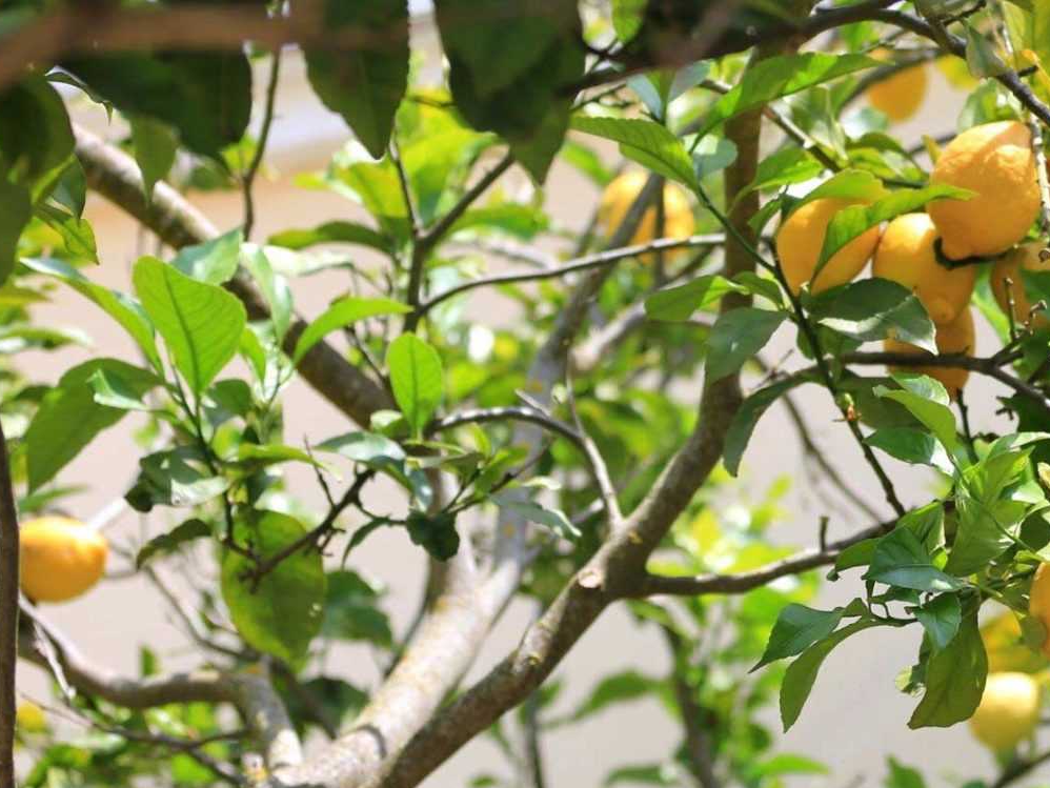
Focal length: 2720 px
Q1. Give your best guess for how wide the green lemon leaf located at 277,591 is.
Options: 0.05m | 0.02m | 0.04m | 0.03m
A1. 0.05m

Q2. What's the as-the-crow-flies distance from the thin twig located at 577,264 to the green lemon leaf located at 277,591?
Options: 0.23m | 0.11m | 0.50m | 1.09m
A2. 0.23m

